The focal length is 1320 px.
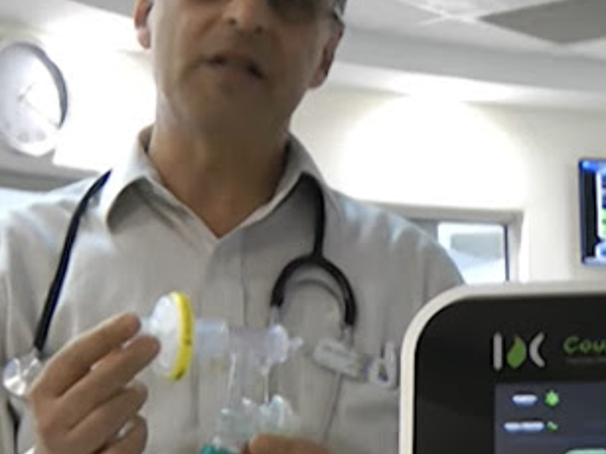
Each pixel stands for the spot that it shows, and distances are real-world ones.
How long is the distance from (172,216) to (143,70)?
0.13 m

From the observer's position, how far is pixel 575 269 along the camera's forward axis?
222 inches

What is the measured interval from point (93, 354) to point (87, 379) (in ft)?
0.05

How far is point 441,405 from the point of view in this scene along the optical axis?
740mm

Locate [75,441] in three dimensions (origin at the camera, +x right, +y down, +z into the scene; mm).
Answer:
(-124, 118, 753)

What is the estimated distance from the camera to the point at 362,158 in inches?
121

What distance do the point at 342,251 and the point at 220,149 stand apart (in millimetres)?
193

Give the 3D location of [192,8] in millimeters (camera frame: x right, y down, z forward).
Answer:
(-52, -105, 647)

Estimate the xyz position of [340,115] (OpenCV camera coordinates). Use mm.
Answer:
(82, -242, 2893)

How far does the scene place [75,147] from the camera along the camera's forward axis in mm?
1823

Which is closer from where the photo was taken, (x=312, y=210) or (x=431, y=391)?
(x=431, y=391)

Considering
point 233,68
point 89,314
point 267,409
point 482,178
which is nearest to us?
point 233,68

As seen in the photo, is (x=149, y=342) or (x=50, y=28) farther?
(x=50, y=28)

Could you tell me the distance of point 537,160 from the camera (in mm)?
5623

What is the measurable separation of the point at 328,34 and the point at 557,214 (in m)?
5.00

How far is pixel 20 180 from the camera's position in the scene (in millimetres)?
3638

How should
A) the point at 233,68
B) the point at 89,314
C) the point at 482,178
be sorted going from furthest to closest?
1. the point at 482,178
2. the point at 89,314
3. the point at 233,68

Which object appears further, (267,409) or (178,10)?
(267,409)

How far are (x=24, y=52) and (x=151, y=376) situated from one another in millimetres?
473

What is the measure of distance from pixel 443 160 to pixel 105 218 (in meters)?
3.87

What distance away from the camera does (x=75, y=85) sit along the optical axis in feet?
4.33

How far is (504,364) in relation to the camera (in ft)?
2.43

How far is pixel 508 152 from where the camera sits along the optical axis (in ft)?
15.0
